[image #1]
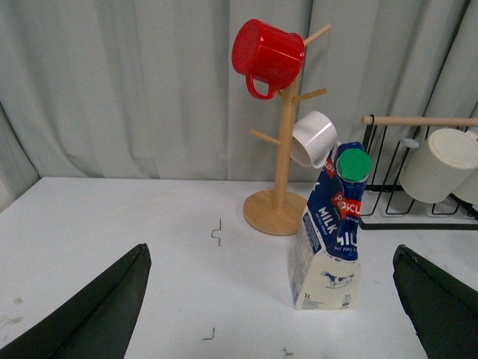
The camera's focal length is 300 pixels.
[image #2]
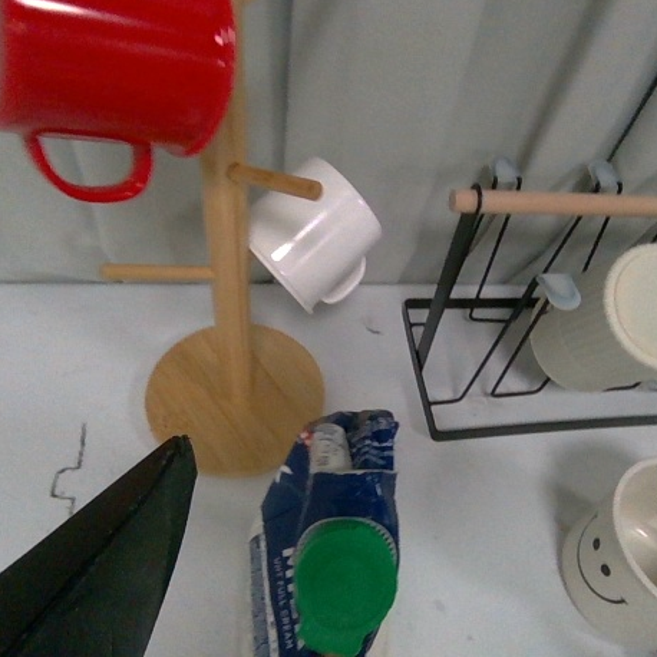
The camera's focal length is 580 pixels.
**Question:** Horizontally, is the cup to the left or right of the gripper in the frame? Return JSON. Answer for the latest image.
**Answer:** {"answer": "left"}

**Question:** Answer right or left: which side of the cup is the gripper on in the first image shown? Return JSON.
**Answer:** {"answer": "left"}

